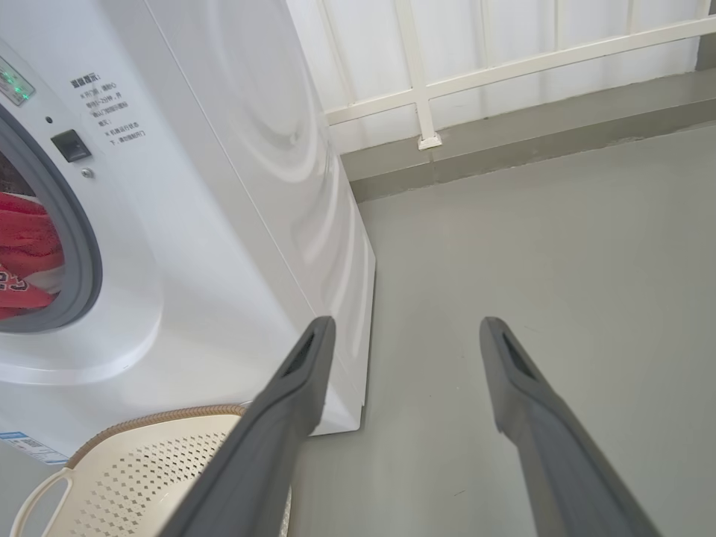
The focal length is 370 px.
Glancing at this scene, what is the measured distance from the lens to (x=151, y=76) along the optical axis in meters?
0.238

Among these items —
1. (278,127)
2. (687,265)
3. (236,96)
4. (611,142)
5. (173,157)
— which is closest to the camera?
(173,157)

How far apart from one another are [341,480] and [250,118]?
1.394 feet

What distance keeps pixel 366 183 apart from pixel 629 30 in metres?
0.719

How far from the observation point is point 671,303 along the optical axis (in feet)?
1.500

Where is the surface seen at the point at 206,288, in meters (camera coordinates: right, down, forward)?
(-0.131, 0.017, 0.333)

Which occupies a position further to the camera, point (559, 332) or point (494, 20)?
point (494, 20)

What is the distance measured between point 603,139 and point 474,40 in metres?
0.389

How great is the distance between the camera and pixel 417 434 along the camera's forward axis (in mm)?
462

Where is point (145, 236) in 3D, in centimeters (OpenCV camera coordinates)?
(-17.0, -2.6, 30.7)

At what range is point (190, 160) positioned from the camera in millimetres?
262

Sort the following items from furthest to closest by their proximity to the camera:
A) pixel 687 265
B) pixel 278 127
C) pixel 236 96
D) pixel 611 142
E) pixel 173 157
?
pixel 611 142 → pixel 687 265 → pixel 278 127 → pixel 236 96 → pixel 173 157

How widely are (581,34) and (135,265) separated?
102.7 centimetres

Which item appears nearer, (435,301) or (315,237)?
(315,237)

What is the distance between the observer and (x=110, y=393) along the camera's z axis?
46.1cm

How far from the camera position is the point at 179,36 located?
0.267 metres

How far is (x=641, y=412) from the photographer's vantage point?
1.245 ft

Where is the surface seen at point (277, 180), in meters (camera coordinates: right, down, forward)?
(-0.080, -0.089, 0.377)

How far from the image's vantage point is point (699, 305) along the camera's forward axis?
1.444 feet

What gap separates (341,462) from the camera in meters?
0.473

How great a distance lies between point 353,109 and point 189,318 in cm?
74.6

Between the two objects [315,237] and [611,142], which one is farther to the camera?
[611,142]

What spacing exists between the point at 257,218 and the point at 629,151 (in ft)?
2.739
